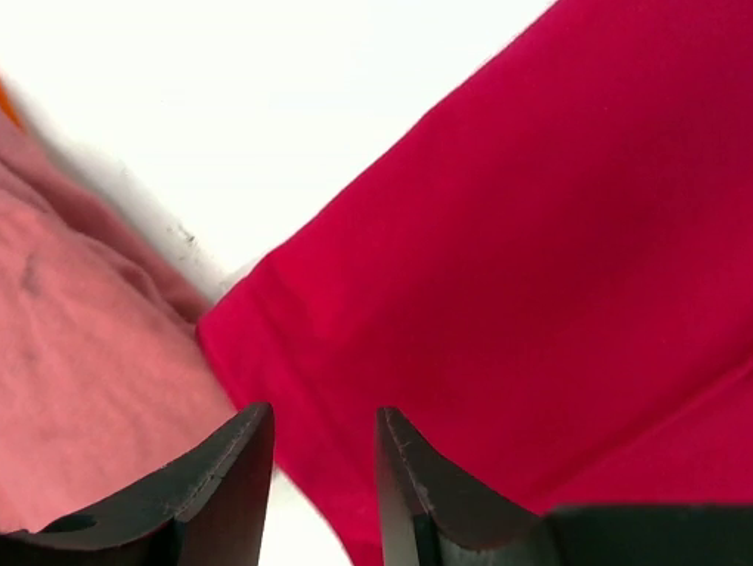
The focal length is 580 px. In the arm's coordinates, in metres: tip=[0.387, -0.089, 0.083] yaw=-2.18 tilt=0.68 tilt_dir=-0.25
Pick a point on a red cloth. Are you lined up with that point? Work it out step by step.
Red cloth: at (572, 275)
Spot straight below the gripper: (372, 362)
Gap right in the picture ≈ 0.063 m
Gap up in the picture ≈ 0.033 m
Picture right, in the arm's axes = (cos(yaw), sin(yaw)) = (cos(-2.18), sin(-2.18)) = (-0.572, -0.820)
Picture up, in the arm's axes = (-sin(yaw), cos(yaw)) = (0.820, -0.572)
Move = gap right × picture right + gap up × picture up = 0.063 × (-0.572, -0.820) + 0.033 × (0.820, -0.572) = (-0.009, -0.071) m
Target = tip + move = (0.387, -0.089) + (-0.009, -0.071) = (0.378, -0.160) m
Distance to move = √((-0.009)² + (-0.071)²) = 0.072 m
Lined up (within 0.02 m)? 0.072 ≥ 0.02, so no
